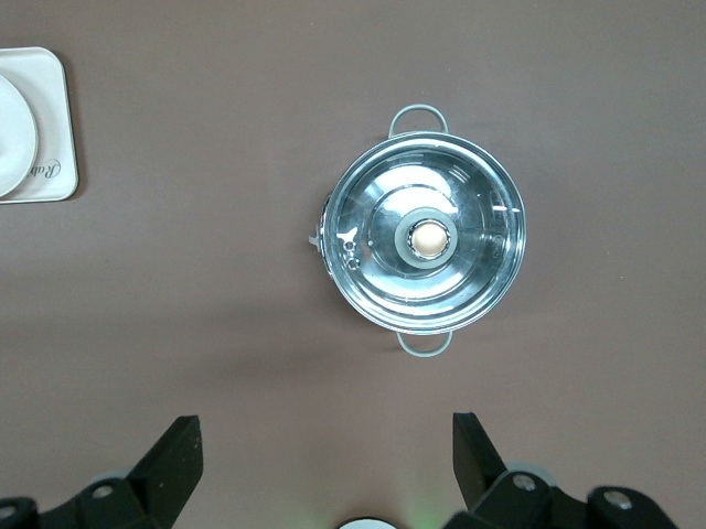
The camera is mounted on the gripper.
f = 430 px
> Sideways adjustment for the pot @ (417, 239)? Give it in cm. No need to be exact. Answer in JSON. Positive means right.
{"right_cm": 8}
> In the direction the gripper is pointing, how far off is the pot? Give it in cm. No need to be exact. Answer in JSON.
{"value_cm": 30}
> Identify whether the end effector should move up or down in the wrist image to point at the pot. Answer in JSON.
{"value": "up"}
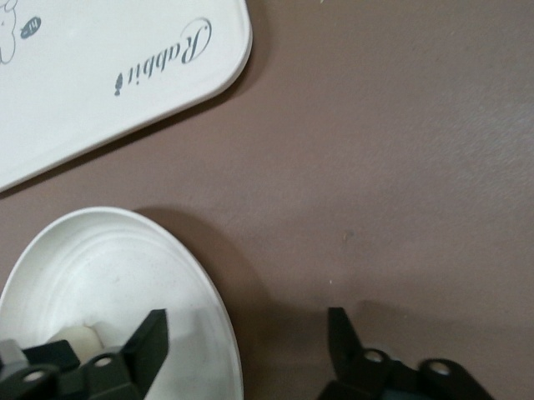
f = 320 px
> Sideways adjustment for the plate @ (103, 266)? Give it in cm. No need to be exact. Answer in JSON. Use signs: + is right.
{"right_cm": -11}
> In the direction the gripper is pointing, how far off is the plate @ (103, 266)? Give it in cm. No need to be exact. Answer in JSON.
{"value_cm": 6}
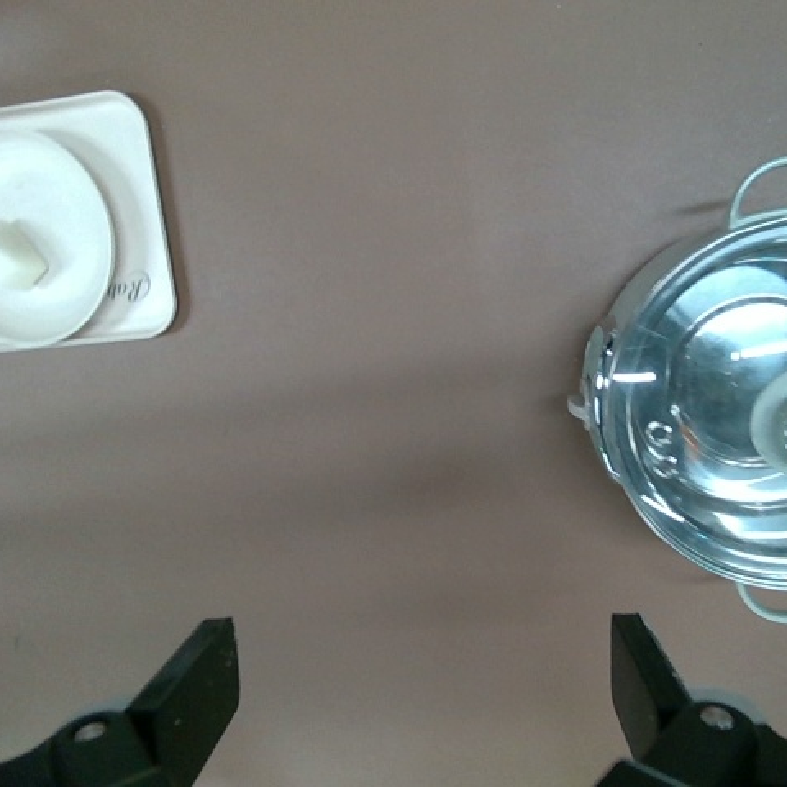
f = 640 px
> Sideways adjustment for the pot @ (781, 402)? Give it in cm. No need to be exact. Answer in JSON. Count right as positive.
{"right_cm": 19}
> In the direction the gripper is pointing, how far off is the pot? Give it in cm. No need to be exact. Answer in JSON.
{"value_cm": 20}
